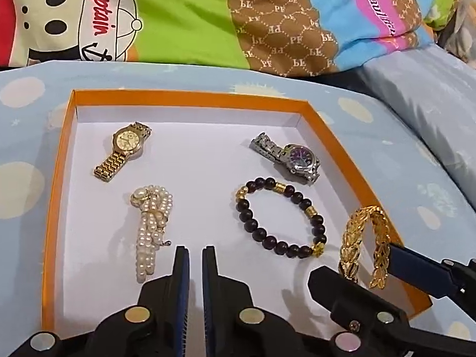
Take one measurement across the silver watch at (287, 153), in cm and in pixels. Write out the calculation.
Actual span ≈ 5.7 cm
Edges: (255, 137), (318, 170)
Span in the image = √((318 − 255)² + (170 − 137)²) = 71 px
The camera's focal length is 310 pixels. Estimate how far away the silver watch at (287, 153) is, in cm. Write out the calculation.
Depth = focal length × actual span ÷ span in the image = 310 × 5.7 ÷ 71 = 24.9 cm
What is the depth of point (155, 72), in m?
0.31
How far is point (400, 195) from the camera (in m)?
0.25
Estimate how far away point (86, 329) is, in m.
0.14
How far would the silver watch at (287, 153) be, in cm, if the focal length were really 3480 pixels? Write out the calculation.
Depth = focal length × actual span ÷ span in the image = 3480 × 5.7 ÷ 71 = 279.4 cm
